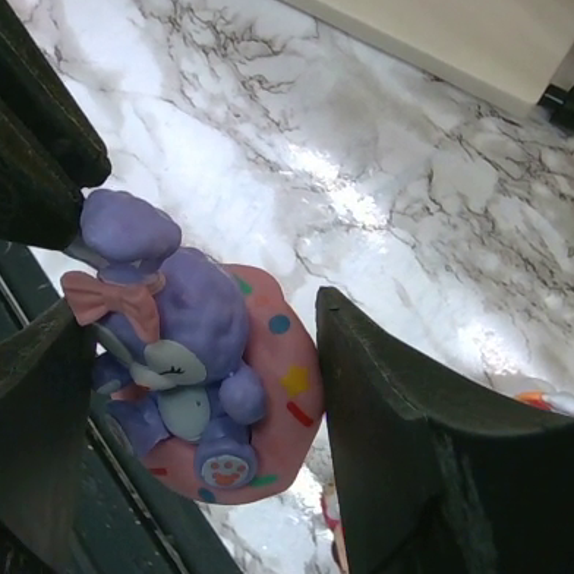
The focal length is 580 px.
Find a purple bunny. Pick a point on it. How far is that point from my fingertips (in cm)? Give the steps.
Where the fingertips would meet: at (208, 301), depth ≈ 14.9 cm
Purple bunny: at (207, 399), depth ≈ 12.9 cm
Ahead = object depth - fingertip depth = 12.9 - 14.9 = -2.0 cm
Right of the fingertips ≈ 0.0 cm
Down from the fingertips ≈ 1.9 cm
Distance = √(ahead² + right² + down²) = √((-2.0)² + 0.0² + 1.9²) = 2.8 cm
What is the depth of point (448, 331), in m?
0.345
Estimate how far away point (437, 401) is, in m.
0.075
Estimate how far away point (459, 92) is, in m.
0.364
